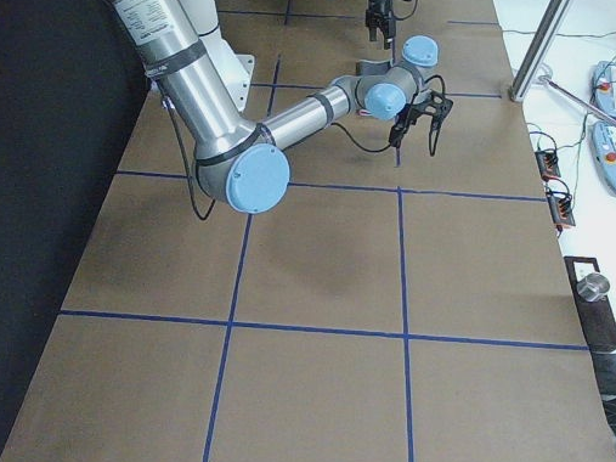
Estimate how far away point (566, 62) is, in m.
1.711
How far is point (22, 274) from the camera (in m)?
1.037
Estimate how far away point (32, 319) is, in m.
1.094
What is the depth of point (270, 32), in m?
1.647
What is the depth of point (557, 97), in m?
1.597
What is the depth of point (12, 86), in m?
0.924
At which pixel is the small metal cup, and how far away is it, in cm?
(594, 287), 108.4 cm
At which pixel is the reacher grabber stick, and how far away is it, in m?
(544, 74), 1.649 m
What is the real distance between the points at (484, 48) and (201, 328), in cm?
133.5
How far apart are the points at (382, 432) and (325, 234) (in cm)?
47.0
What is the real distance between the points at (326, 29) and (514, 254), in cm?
103.9
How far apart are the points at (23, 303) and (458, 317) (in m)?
1.013
